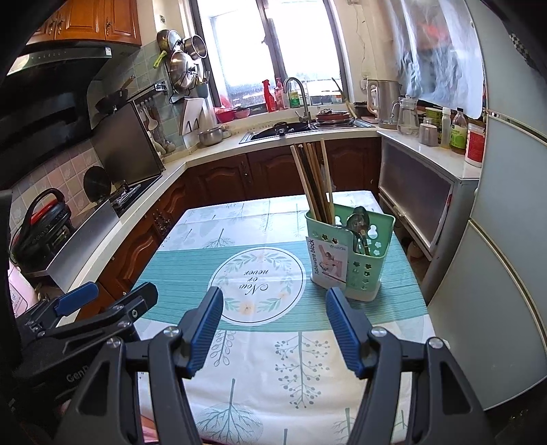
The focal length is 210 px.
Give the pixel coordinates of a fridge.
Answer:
(506, 240)

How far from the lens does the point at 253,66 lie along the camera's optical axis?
1.256 metres

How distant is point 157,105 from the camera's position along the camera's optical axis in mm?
930

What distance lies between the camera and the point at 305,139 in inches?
38.22

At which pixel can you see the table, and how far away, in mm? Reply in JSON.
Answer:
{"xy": [191, 270], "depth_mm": 456}

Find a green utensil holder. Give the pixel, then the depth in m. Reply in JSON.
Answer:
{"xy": [352, 255], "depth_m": 0.277}

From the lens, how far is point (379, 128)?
0.954 metres

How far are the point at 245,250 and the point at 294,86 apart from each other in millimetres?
1383

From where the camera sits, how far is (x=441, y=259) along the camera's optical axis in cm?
57.6

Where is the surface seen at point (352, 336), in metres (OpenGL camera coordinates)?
(0.034, -0.044, -0.080)

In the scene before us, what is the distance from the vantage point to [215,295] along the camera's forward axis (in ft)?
0.364

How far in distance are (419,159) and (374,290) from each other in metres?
0.610

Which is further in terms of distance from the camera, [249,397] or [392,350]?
[249,397]

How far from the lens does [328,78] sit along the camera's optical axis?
1.300m

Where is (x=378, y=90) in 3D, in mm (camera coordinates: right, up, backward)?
(576, 809, -860)

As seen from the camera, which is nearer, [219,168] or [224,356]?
[224,356]

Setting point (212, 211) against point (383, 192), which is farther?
point (383, 192)

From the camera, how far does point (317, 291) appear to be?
35.4 cm

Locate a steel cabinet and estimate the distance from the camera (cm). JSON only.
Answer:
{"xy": [417, 192], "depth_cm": 69.5}

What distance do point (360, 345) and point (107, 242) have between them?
65.6 centimetres

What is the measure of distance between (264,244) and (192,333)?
406 mm
